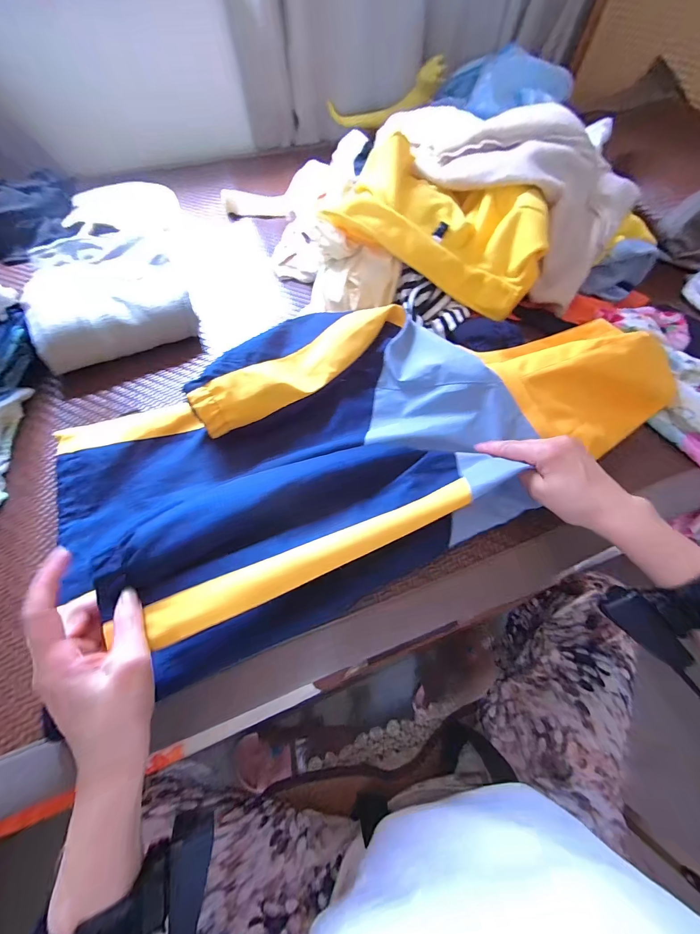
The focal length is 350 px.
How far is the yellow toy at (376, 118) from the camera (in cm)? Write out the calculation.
Edges: (331, 119), (446, 69)
Physical size ≈ 36.0 cm
Apparent size = √((446 - 331)² + (119 - 69)²) = 125 px
Depth = focal length · physical size / apparent size = 350 · 36.0 / 125 = 100.8 cm
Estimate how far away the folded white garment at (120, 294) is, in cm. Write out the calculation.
Edges: (25, 320), (182, 276)
Physical size ≈ 26.4 cm
Apparent size = √((182 - 25)² + (320 - 276)²) = 163 px
Depth = focal length · physical size / apparent size = 350 · 26.4 / 163 = 56.7 cm
